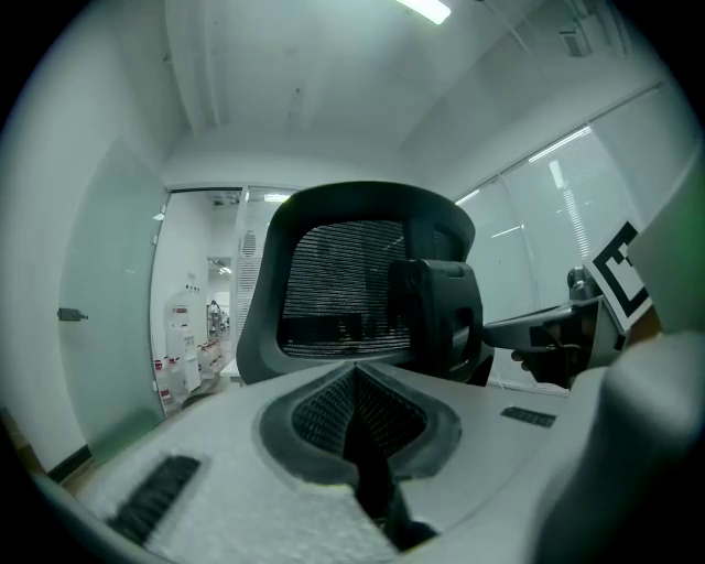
Which has the lower depth value, pixel (x=380, y=144) or pixel (x=329, y=171)? Answer: pixel (x=329, y=171)
How much farther into the scene does pixel (x=376, y=177) lie than pixel (x=494, y=245) in metres? Digits only. Answer: 0.60
Tell me which of pixel (x=342, y=164) and pixel (x=248, y=208) is more distant from the lens. Answer: pixel (x=342, y=164)
How far is pixel (x=494, y=245) to pixel (x=329, y=171) in metres? Digits only. Answer: 2.21
What's the distance from my viewpoint to pixel (x=271, y=177) in metres? Digits only. Answer: 1.60
Not the pixel distance, the real one: how far is pixel (x=380, y=144) from pixel (x=342, y=164) in metres? Digits only. Answer: 1.09
Estimate the real-world distance between pixel (x=248, y=208) and pixel (x=376, y=177). (in metres) Digits only. Answer: 1.75
